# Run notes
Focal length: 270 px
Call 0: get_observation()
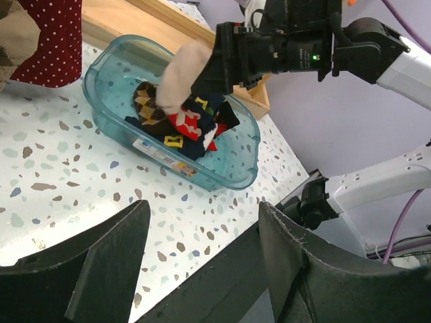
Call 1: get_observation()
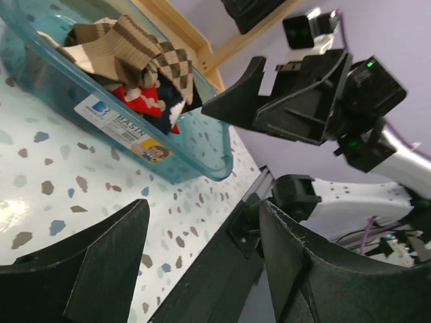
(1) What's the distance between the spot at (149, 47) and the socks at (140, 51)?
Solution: roughly 0.015 meters
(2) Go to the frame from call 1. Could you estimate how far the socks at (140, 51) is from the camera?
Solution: Maybe 0.366 meters.
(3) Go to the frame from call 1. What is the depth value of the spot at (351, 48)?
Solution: Estimated at 0.675 meters.
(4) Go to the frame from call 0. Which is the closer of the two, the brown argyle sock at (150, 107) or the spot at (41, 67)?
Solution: The spot at (41, 67) is closest.
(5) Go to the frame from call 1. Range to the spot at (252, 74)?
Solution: Its depth is about 0.350 meters.
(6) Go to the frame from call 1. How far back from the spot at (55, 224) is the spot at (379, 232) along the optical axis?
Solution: Depth difference is 0.469 meters.
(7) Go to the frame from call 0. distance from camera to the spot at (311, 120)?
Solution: That's 0.844 meters.
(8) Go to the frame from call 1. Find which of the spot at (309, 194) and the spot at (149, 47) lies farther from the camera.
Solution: The spot at (309, 194) is more distant.
